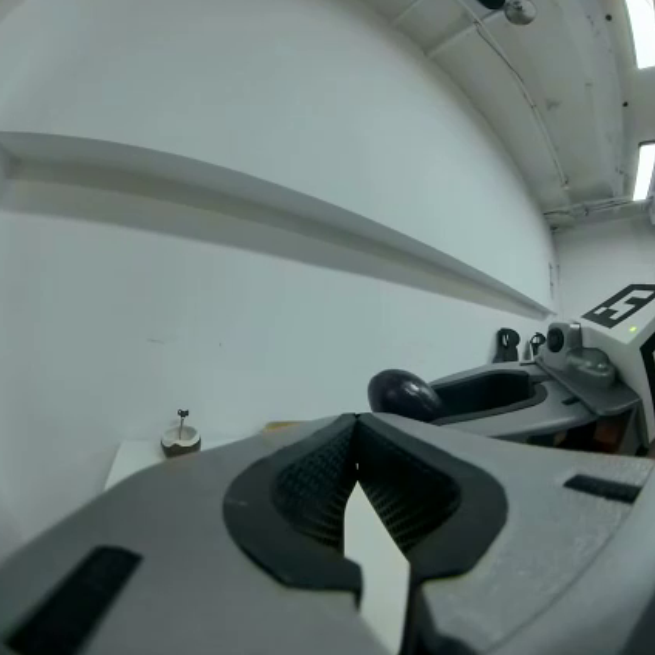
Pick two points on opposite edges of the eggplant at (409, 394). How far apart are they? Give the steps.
Physical size: about 4.7 cm
Edges: (367, 386), (440, 401)
Size in pixels = sqrt((440 - 367)^2 + (401 - 386)^2) = 75 px
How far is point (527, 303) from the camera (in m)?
2.273
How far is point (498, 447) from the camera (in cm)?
6.0
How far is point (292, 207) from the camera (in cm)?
72.1
